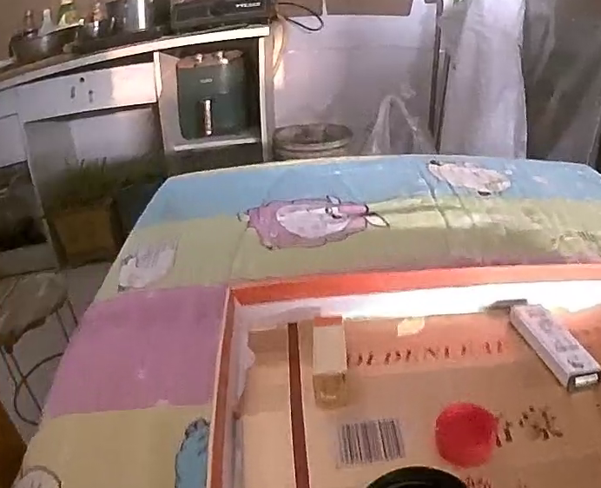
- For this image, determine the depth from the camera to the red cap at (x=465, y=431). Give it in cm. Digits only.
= 22.8
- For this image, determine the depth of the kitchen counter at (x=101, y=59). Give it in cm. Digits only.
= 151.2
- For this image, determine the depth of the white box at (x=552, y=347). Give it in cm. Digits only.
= 27.9
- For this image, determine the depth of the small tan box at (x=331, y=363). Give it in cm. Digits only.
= 27.3
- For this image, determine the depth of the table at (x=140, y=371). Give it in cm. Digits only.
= 31.6
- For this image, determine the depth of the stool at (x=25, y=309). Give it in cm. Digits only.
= 114.4
